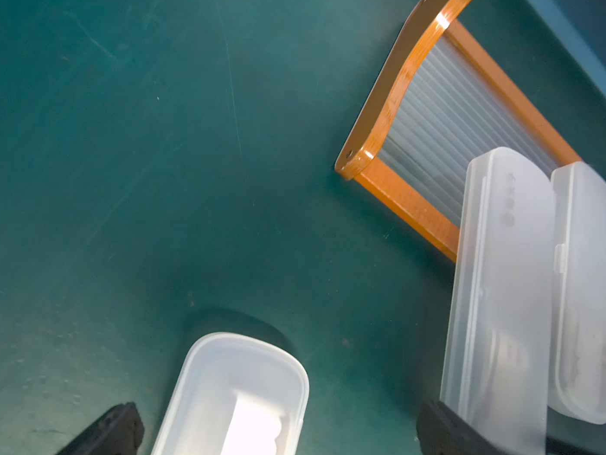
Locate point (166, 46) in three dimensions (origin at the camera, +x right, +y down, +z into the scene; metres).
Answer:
(-0.085, -0.104, 0.178)

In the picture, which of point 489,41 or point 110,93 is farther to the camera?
point 489,41

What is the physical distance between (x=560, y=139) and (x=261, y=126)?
306mm

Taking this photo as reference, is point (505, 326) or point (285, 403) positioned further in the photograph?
point (505, 326)

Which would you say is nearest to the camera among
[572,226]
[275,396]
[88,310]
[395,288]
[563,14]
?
[88,310]

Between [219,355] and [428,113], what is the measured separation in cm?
23.4

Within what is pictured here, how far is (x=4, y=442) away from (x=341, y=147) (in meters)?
0.24

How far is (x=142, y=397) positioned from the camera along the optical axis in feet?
0.46

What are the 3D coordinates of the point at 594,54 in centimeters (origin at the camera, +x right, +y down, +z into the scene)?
(35.3, -19.8, 39.9)

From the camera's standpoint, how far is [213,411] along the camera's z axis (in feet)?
0.47

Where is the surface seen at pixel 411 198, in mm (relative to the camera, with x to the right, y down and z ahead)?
(77, -19, 220)

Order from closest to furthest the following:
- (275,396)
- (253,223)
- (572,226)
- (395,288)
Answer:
(275,396), (253,223), (395,288), (572,226)

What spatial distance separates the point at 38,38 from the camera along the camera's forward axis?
0.15m

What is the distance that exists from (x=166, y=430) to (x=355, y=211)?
170 millimetres

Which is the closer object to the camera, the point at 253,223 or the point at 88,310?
the point at 88,310

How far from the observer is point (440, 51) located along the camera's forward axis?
0.878ft

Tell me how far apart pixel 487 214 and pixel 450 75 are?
0.13 m

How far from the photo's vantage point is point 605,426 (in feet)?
1.01

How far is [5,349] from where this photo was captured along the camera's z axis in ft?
0.40

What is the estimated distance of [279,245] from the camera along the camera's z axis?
0.19 metres

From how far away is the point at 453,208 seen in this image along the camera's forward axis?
0.25m

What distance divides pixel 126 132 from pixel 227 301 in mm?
107

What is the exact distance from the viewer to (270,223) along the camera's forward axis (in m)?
0.19
